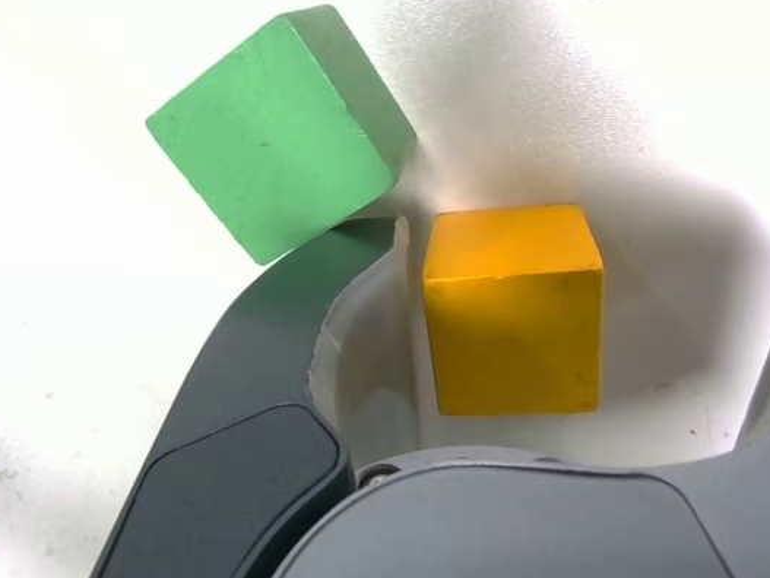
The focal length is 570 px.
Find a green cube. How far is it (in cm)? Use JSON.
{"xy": [281, 130], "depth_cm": 11.7}
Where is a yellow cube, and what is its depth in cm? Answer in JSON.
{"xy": [513, 309], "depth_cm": 12.3}
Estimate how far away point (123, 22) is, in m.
0.149
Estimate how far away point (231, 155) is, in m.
0.121
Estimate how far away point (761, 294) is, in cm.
16.3
